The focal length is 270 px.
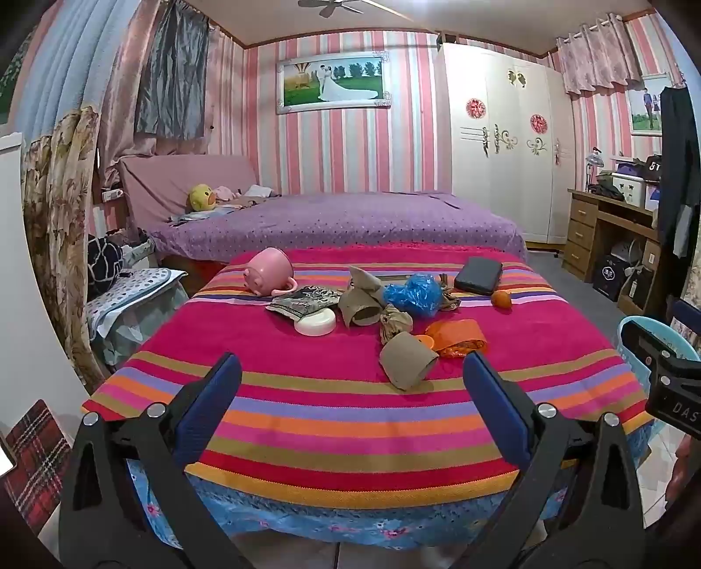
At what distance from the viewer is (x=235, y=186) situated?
255.3 cm

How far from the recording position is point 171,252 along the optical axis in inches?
50.68

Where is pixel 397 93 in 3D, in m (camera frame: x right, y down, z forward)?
(0.533, -2.128, 2.557)

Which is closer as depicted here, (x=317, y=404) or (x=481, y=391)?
(x=481, y=391)

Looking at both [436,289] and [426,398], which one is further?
[436,289]

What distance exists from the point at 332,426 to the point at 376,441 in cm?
4.3

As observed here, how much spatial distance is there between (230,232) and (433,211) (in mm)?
1099

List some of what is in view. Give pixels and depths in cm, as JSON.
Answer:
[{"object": "foil packet", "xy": [302, 301], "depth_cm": 40.4}, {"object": "striped cloth", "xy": [351, 420], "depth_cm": 22.9}, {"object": "tipped pink cup", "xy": [267, 271], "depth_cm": 45.5}, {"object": "blue plastic bag", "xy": [414, 293], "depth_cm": 36.6}, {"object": "orange wrapper", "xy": [457, 337], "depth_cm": 30.6}, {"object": "black case", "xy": [477, 275], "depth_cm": 48.9}]

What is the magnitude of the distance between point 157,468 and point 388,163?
320.8cm

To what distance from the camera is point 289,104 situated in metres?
2.685

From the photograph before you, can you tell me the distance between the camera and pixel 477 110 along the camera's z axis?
6.689 feet

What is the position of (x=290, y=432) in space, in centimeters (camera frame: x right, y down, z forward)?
(-5.6, 14.2, 21.6)

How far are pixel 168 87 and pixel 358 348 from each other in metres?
2.180

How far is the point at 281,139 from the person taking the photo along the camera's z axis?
9.406ft

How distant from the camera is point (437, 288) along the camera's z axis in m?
0.381

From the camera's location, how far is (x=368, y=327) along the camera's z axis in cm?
37.7

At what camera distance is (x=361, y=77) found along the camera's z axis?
98.46 inches

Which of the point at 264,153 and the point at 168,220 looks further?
the point at 264,153
